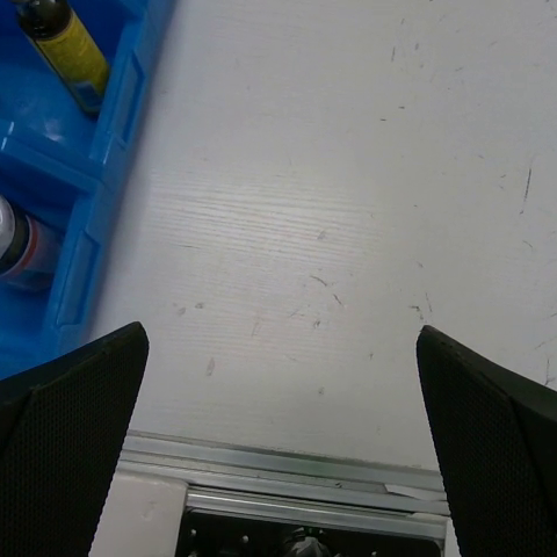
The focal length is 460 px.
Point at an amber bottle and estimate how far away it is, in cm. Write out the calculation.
Pixel: (69, 34)
Edge pixels: (47, 63), (88, 32)
Span in pixels = sqrt((88 - 47)**2 + (63 - 32)**2) = 51 px
True span ~ 3.7 cm
Distance from the camera = focal length * true span / span in pixels = 460 * 3.7 / 51 = 33.4 cm
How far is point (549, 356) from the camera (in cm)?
38.0
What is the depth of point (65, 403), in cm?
9.9
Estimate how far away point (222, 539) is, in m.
0.35
